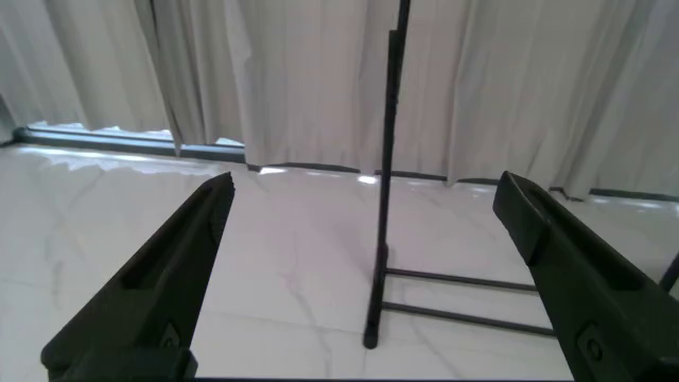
Query: How far back from point 575,23 is point 41,180 along the optical axis?
Result: 1.0 ft, approximately.
Query: what depth is point 357,75 at
Result: Point 357,75 sits about 4.8 ft away.
Query: How far is point 497,129 from me, looking through this camera?
Result: That's 5.0 ft.
Query: So how far away from us is point 566,162 in this picture?
Result: Close to 4.9 ft.
Query: What is the distance between the camera and point 427,307?
Result: That's 3.3 ft.
